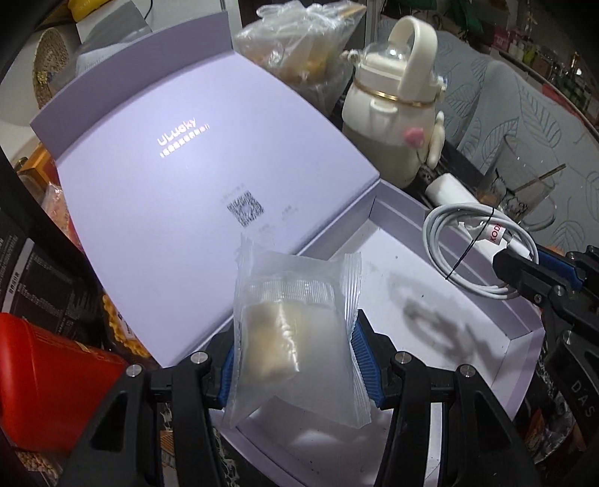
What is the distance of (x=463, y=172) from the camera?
27.8cm

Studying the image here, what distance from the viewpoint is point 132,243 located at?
0.124 metres

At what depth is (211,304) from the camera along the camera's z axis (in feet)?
0.437

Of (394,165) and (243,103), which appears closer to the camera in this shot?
(243,103)

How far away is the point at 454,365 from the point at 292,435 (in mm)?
153

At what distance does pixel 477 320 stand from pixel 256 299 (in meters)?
0.218

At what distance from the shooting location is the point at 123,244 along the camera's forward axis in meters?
0.122

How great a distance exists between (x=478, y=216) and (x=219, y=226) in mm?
156

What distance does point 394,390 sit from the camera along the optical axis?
2.48 inches

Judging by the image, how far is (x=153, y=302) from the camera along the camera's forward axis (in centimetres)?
12.3

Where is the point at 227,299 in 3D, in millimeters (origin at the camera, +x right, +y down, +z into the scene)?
(-44, 29, 136)

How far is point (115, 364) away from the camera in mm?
141

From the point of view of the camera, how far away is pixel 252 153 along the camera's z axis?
0.157 meters

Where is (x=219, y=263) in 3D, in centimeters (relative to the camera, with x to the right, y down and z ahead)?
(-5.0, 0.7, 13.9)

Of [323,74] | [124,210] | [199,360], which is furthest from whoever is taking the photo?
[323,74]

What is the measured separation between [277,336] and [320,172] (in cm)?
13.1

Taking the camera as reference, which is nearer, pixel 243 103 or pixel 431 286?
pixel 243 103

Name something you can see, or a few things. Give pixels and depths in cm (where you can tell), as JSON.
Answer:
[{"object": "open lilac box", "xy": [442, 300], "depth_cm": 18.4}, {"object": "red container", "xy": [49, 378]}, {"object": "clear plastic pouch", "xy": [292, 337]}, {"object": "box lid", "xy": [180, 187], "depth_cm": 13.9}]
